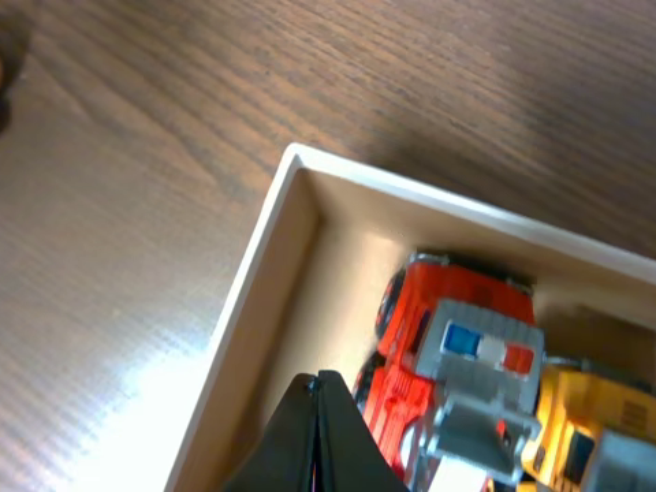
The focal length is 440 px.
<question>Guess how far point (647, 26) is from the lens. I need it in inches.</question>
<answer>9.2</answer>
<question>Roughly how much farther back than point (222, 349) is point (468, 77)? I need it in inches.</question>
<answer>4.4</answer>
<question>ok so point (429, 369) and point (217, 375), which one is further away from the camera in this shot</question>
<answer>point (429, 369)</answer>
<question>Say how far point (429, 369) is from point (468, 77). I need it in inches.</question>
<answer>6.4</answer>
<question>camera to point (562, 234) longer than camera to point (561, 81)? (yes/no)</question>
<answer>no</answer>
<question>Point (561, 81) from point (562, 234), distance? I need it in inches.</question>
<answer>5.8</answer>
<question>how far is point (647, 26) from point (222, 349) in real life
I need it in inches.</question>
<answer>10.5</answer>
